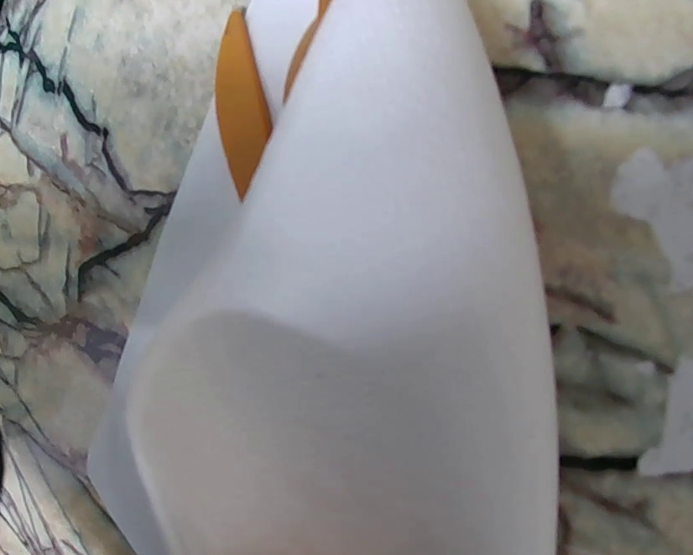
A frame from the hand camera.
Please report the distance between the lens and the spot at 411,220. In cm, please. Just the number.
10

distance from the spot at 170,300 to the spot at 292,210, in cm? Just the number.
5

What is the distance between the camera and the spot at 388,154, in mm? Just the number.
100

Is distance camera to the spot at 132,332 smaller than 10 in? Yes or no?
Yes

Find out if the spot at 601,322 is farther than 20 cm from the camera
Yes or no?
No

